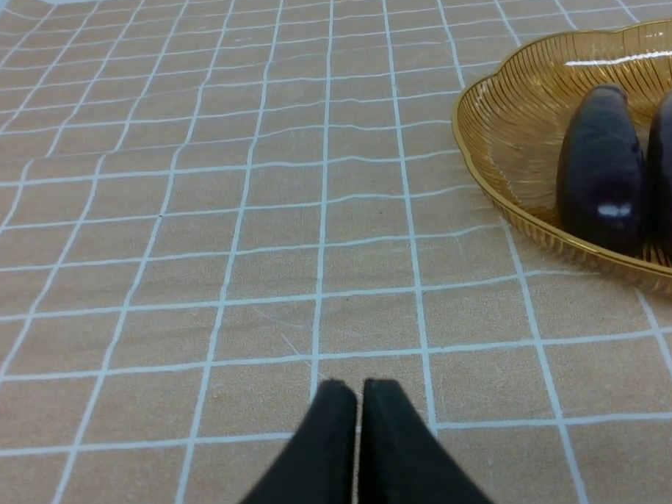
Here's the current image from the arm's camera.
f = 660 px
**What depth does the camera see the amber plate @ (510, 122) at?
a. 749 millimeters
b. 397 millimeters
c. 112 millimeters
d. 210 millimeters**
b

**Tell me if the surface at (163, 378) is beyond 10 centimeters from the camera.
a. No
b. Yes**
b

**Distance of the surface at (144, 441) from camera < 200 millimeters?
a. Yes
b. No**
b

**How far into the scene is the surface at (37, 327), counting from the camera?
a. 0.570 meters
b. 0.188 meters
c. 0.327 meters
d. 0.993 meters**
c

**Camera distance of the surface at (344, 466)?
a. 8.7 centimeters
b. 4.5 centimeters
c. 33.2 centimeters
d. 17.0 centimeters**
a

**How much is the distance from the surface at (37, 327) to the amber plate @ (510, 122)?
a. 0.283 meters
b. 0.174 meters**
a

